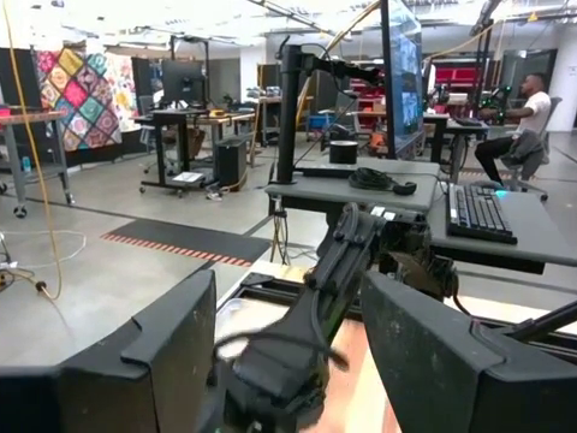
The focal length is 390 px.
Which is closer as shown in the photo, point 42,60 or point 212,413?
point 212,413

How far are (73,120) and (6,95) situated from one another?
4.610 ft

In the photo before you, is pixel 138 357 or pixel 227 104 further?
pixel 227 104

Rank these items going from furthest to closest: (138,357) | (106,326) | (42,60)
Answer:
(42,60), (106,326), (138,357)

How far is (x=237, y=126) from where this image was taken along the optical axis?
562.3 cm

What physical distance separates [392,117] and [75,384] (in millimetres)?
1181

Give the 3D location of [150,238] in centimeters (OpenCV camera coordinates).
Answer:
(-118.7, 19.1, 325.9)

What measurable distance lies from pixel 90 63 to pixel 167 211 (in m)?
3.067

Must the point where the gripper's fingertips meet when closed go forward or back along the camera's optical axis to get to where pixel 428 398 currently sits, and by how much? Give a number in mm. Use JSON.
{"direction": "back", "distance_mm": 36}

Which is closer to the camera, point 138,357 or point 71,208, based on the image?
point 138,357

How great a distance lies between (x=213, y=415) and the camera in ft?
0.761

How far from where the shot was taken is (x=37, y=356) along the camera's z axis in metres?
1.832

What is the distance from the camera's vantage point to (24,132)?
13.009 ft

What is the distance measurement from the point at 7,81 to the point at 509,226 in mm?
4904

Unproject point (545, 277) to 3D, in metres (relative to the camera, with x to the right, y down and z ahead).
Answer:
(1.694, 0.404, 2.715)

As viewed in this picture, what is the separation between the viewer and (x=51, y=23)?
521.9cm

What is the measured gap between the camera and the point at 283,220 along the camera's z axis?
130.6 cm

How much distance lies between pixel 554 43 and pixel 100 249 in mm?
6393

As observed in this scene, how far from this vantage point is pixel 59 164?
439.7cm

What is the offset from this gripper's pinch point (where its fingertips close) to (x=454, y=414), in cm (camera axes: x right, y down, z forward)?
(2.7, 1.3, -4.3)

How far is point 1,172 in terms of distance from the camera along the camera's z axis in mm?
4185

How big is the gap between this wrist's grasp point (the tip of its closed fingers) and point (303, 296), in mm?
267

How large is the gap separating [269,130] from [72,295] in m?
4.334

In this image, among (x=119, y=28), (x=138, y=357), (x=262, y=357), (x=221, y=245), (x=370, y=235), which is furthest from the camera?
(x=119, y=28)

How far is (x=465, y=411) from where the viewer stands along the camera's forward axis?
64mm

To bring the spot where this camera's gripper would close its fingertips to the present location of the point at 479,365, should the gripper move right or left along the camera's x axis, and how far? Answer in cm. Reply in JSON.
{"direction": "right", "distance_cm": 2.9}

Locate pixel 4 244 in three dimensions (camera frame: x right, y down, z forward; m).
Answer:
(-2.379, 0.236, 3.035)
